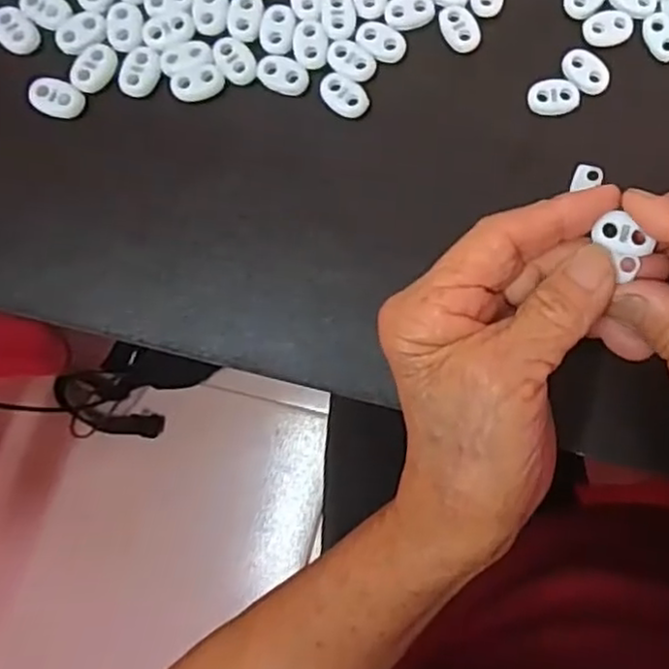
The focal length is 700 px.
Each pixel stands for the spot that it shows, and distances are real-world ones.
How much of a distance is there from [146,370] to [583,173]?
3.012ft

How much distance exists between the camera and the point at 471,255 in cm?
22.3

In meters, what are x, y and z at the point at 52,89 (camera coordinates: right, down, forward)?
(-0.115, -0.109, 0.326)

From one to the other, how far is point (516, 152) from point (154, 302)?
0.542 feet

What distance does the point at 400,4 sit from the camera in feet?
0.979

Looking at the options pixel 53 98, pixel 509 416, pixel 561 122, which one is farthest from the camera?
pixel 53 98

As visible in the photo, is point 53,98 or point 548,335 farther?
point 53,98

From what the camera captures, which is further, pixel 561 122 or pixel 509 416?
pixel 561 122

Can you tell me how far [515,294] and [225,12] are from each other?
187 mm

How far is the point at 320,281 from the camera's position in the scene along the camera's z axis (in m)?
0.301

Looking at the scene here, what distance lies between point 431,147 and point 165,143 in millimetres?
116

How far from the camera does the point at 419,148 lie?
0.297 metres

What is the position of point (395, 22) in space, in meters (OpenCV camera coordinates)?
(0.029, -0.141, 0.299)

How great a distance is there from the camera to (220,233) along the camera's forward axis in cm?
31.3

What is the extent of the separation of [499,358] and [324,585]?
0.378ft

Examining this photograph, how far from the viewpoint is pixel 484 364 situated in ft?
0.694

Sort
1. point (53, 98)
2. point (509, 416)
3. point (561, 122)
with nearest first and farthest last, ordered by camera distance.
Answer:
point (509, 416) → point (561, 122) → point (53, 98)

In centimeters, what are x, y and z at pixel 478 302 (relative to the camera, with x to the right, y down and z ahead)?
(4.9, -1.1, 22.2)

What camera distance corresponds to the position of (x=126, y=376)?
112.4 cm

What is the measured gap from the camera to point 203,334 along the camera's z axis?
311 millimetres

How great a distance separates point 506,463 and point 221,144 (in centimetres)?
18.8

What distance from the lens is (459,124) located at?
0.968 feet
